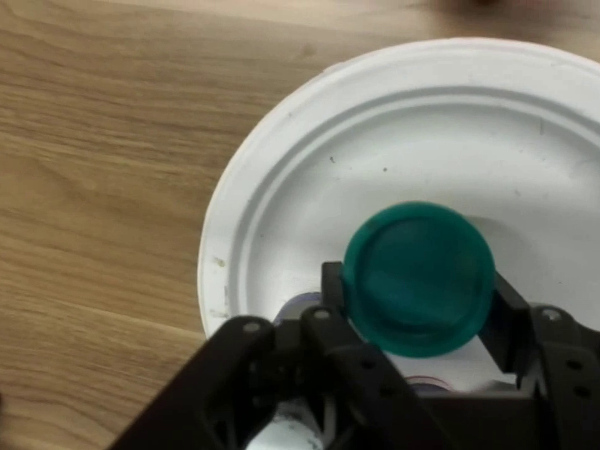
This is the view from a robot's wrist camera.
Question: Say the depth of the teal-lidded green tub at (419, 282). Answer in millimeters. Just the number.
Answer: 152

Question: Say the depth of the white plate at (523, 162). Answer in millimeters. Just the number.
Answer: 179

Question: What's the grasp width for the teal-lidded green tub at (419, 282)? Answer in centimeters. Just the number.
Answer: 4.9

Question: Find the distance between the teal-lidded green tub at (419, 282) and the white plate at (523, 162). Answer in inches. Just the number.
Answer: 2.7

